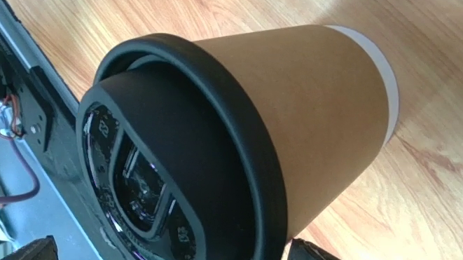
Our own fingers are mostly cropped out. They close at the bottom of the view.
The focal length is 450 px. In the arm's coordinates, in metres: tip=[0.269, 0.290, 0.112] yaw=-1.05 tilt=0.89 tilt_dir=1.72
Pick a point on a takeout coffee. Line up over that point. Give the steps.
Takeout coffee: at (321, 123)
Where the gripper would land: (171, 247)
Gap right in the picture ≈ 0.021 m
Gap up in the picture ≈ 0.039 m
Picture right, in the arm's axes = (cos(yaw), sin(yaw)) = (cos(-1.05), sin(-1.05)) = (0.498, -0.867)
Picture up, in the arm's axes = (-sin(yaw), cos(yaw)) = (0.867, 0.498)
Move = gap right × picture right + gap up × picture up = 0.021 × (0.498, -0.867) + 0.039 × (0.867, 0.498) = (0.044, 0.001) m
New position = tip + move = (0.269, 0.290) + (0.044, 0.001) = (0.313, 0.291) m
Distance to move = √(0.044² + 0.001²) = 0.044 m
Lined up already (within 0.02 m)? 0.044 ≥ 0.02, so no
